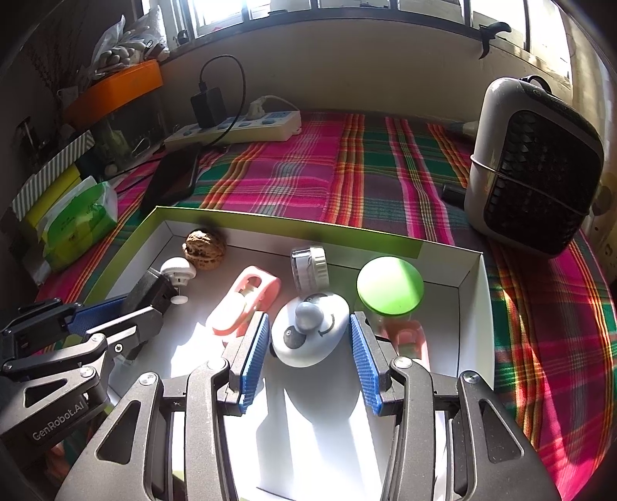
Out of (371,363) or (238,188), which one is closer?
(371,363)

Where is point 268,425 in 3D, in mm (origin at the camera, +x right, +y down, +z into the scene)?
(-19, 84, 97)

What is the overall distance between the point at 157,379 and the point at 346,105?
475mm

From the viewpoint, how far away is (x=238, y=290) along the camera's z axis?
4.95 inches

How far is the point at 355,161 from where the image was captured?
0.815 feet

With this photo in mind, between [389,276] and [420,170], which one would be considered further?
[420,170]

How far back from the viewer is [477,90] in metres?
0.26

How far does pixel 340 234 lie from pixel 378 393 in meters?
0.09

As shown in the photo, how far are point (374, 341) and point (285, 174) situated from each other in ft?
0.64

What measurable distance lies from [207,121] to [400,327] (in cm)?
40.5

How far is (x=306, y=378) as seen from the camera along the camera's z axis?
112 millimetres

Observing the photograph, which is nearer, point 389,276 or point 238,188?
point 389,276

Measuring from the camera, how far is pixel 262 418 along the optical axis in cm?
9.9

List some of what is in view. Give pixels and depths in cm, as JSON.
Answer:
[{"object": "green-lidded jar", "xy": [389, 287], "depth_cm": 10.6}, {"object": "white egg-shaped gadget", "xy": [308, 335], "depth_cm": 10.6}, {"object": "pink clip", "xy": [246, 305], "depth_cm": 12.1}]

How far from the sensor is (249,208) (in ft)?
0.68

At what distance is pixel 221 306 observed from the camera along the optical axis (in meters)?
0.12

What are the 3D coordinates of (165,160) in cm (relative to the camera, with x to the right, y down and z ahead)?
(-22.7, -15.6, 30.9)

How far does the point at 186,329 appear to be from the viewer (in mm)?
135
